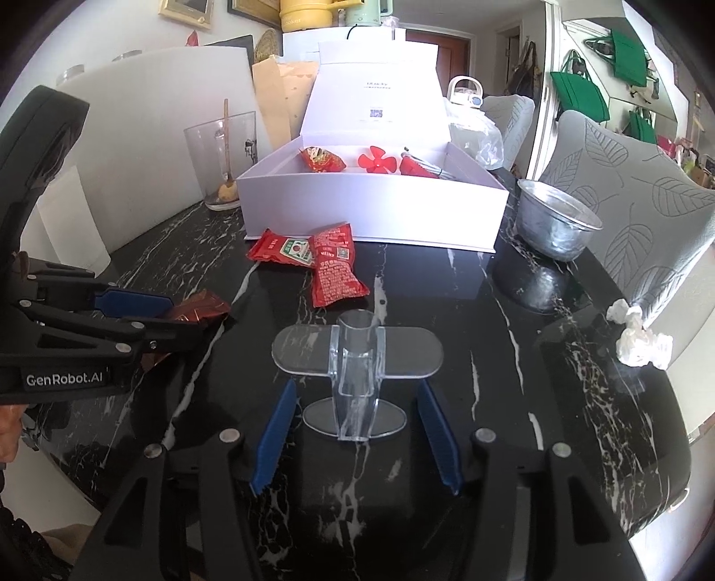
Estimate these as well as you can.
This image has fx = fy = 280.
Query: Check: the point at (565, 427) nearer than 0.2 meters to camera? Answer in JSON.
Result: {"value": true}
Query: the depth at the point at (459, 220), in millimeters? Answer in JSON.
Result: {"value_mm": 202}
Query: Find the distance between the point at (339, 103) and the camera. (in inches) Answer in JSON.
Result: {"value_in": 13.8}
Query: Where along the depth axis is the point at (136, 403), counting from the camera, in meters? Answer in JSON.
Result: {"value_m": 0.114}
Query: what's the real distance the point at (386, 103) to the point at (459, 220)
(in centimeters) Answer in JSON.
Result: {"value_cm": 29.5}
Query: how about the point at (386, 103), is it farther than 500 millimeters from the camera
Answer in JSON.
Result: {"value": false}
